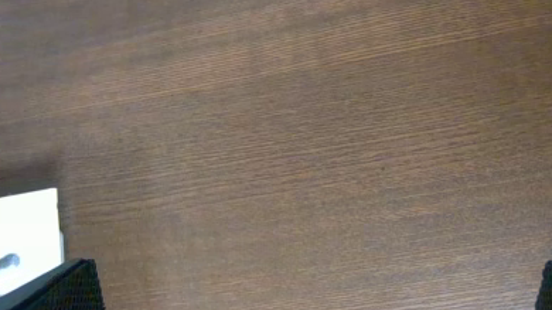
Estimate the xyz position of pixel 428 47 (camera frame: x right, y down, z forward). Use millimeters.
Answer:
(135, -95, 390)

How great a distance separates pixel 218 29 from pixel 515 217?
0.999 ft

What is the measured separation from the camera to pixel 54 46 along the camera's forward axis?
451 mm

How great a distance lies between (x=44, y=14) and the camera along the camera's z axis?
18.06 inches

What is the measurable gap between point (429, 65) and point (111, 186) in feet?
0.976

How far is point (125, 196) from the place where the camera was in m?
0.413

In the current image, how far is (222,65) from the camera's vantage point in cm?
41.9

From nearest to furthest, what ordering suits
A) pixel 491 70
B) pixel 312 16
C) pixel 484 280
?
pixel 484 280 < pixel 491 70 < pixel 312 16

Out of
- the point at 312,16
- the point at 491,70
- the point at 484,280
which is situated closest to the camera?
the point at 484,280

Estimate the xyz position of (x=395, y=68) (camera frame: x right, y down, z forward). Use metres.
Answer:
(0.105, -0.076, 0.392)

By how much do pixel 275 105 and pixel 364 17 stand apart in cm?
11.4

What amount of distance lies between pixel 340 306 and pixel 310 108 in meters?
0.163

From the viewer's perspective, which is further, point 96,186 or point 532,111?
point 96,186

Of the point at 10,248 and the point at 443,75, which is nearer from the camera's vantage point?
the point at 443,75

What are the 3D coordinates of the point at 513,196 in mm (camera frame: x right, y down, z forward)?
(191, 33, 359)

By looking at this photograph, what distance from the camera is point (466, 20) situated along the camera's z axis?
1.275ft

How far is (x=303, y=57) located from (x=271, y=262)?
0.178 m

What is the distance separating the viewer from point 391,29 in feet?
1.307

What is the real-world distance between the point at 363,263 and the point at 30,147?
31.3 cm

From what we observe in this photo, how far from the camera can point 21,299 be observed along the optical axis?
0.260ft

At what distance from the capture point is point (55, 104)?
0.440 meters

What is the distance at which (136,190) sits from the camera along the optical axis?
0.412m

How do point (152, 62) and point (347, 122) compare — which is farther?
point (152, 62)
